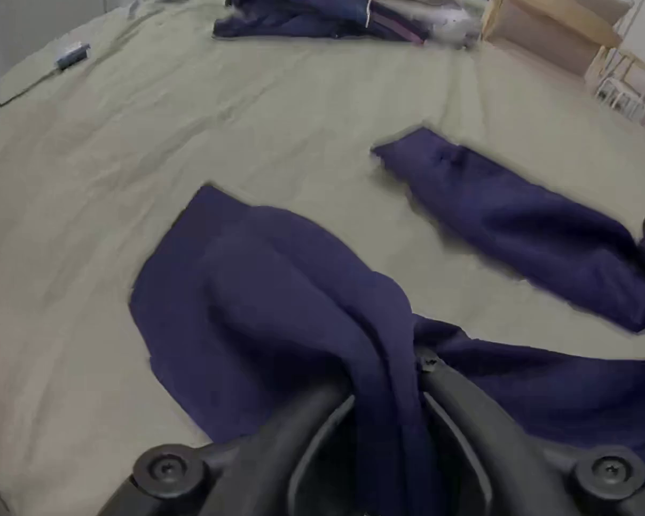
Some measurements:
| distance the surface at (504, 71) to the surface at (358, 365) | 69.5 centimeters |
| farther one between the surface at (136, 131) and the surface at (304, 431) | the surface at (136, 131) |
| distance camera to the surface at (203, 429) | 13.9 centimeters |
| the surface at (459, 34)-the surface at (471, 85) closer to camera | the surface at (471, 85) |
